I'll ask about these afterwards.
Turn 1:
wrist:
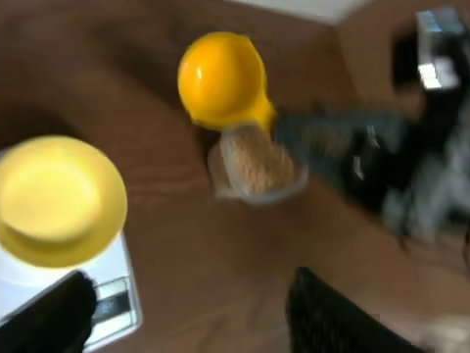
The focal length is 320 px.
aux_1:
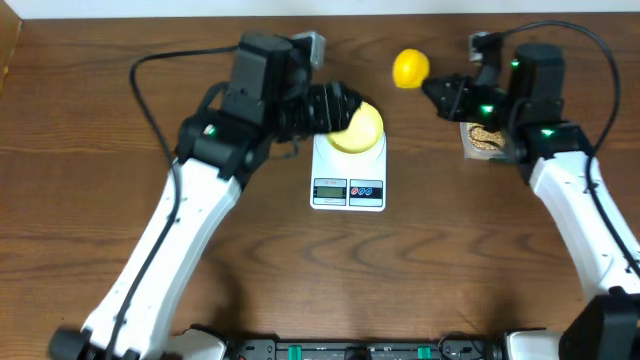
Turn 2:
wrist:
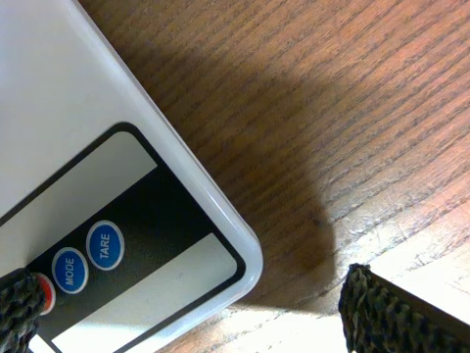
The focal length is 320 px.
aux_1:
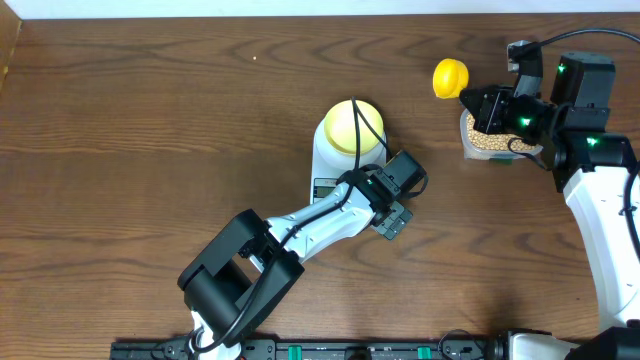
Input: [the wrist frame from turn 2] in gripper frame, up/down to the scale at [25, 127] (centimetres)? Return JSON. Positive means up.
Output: {"up_cm": 4.7}
